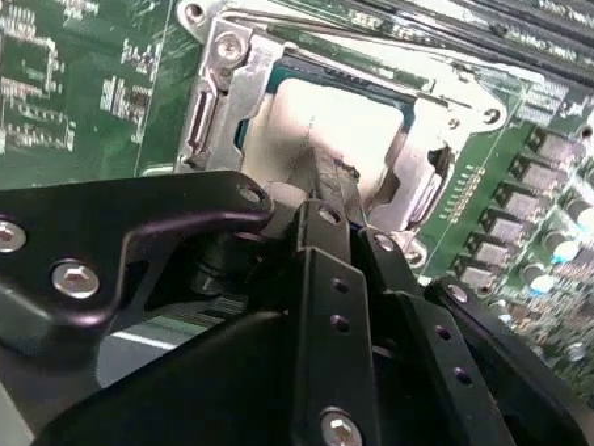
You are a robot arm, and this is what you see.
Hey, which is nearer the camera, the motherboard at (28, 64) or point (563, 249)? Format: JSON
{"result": "motherboard at (28, 64)"}
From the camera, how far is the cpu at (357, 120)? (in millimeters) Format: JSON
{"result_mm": 156}
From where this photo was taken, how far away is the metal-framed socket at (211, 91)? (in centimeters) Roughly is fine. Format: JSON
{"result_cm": 15}
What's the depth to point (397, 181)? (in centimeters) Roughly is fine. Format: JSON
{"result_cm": 16}
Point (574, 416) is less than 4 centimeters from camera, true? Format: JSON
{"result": false}
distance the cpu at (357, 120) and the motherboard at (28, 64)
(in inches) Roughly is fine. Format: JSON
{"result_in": 4}
